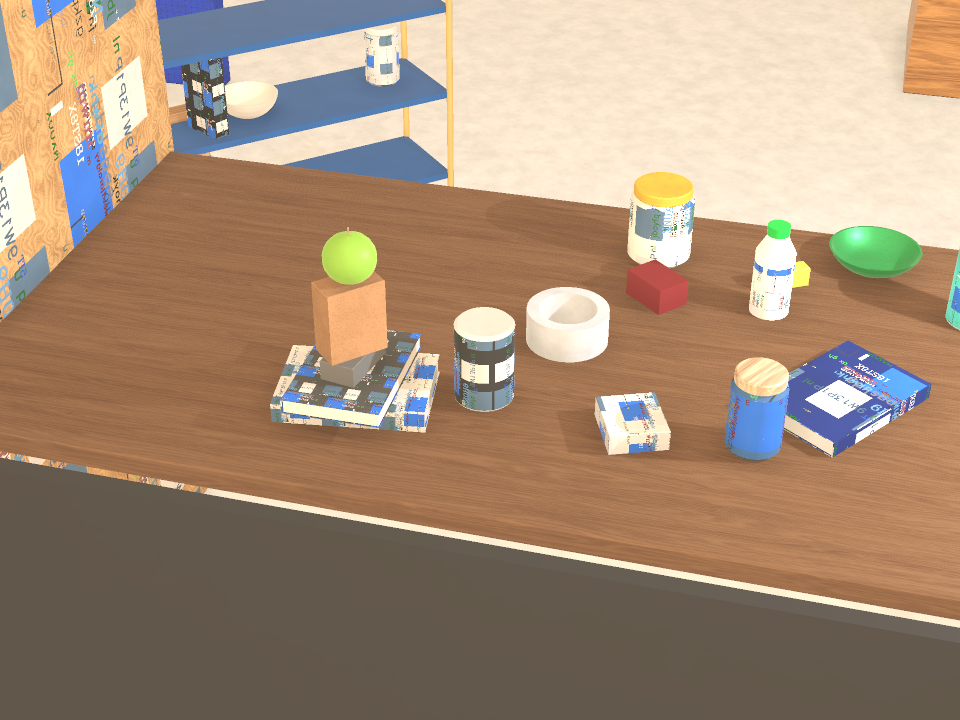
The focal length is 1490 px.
distance between the jar at pixel (757, 409) and the spot at pixel (456, 329) - 36 centimetres
direct distance the box at pixel (349, 318)–the spot at pixel (184, 322) - 34 centimetres
the spot at pixel (798, 642) camera range - 137 centimetres
depth difference (the spot at pixel (846, 418) farther than the spot at pixel (186, 546)) - 25 centimetres
